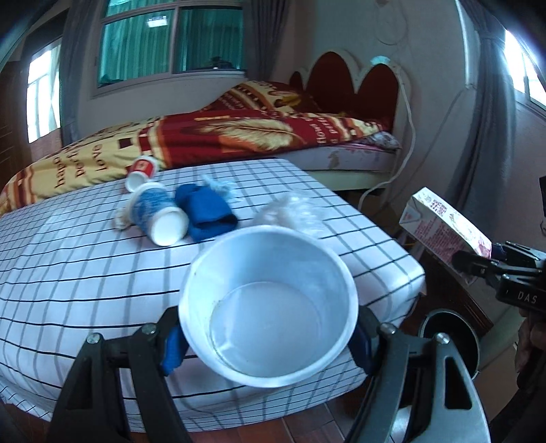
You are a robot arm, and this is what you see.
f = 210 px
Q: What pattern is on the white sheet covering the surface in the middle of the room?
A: It has a checked grid pattern of dark lines.
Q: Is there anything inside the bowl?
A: No, the bowl is empty.
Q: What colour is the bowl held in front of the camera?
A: The bowl is white.
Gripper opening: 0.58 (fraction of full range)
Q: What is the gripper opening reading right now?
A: The gripper opening reads 0.58 of its full range.
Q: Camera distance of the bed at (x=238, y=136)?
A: 58.0 centimeters
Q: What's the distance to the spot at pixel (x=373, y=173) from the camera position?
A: 88.5 centimeters
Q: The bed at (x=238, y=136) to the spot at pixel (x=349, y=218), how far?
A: 43.4 centimeters
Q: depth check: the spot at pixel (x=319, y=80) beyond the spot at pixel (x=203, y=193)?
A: yes
